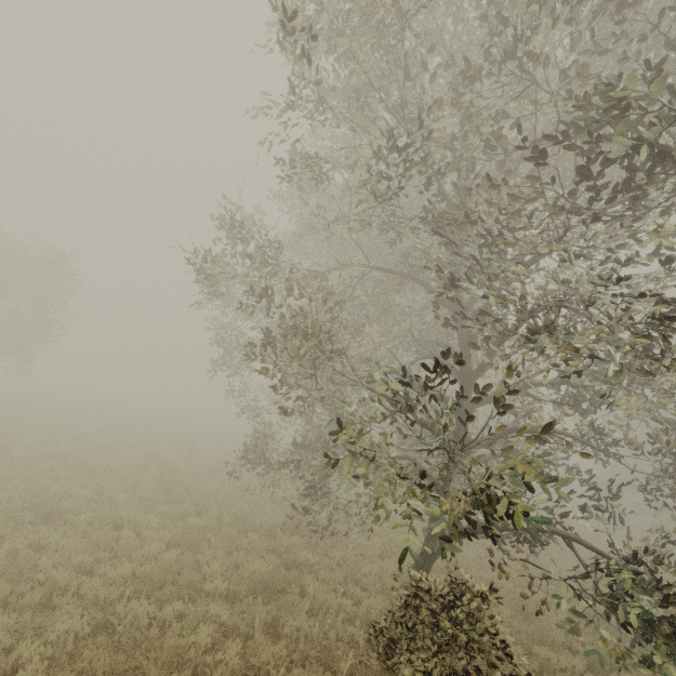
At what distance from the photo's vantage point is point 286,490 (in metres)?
16.1

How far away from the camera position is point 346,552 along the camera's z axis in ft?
36.5

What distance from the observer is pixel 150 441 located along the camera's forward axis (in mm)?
20722

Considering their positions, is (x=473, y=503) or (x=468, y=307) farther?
(x=468, y=307)

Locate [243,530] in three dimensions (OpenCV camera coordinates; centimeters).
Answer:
(-324, 663, 1194)

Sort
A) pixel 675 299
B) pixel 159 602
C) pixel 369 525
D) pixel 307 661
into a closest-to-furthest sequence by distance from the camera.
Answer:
pixel 675 299 → pixel 307 661 → pixel 159 602 → pixel 369 525

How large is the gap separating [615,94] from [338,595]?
10.8 meters

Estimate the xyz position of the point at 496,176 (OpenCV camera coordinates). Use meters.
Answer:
(4.31, -4.36, 9.35)

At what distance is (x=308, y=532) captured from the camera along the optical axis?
1257cm

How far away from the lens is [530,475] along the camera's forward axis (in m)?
3.08

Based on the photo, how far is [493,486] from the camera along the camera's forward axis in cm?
326

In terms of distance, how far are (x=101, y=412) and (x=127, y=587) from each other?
956 inches

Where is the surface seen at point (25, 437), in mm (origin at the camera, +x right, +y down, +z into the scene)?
(-14669, 4675, 16363)

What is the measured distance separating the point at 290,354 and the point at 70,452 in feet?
46.5

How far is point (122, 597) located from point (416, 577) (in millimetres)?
5911

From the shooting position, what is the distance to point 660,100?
316 centimetres

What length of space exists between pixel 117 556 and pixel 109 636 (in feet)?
9.35

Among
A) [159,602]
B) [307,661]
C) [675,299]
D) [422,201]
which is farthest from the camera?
[422,201]

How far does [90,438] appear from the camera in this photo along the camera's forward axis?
1984 cm

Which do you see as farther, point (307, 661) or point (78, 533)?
point (78, 533)

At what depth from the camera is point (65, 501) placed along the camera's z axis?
34.2 ft
